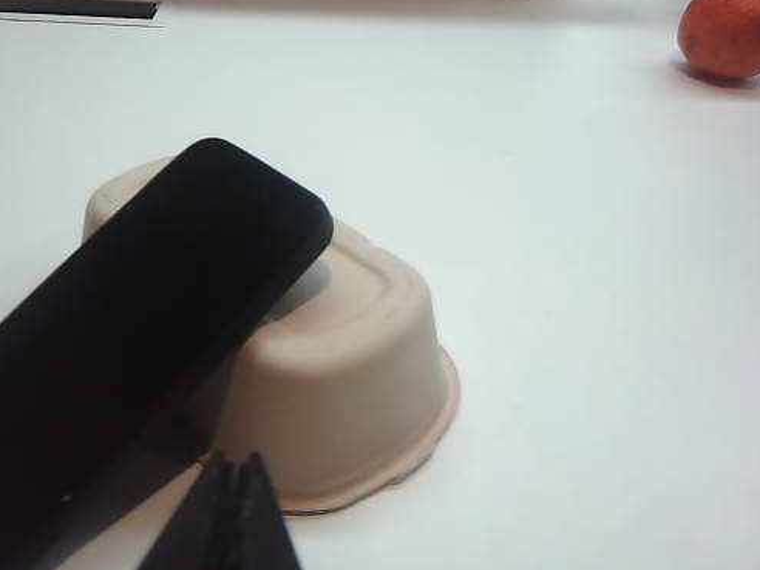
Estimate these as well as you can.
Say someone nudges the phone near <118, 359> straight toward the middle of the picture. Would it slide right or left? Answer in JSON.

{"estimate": "right"}

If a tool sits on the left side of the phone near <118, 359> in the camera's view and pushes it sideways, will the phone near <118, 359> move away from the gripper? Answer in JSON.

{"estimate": "no"}

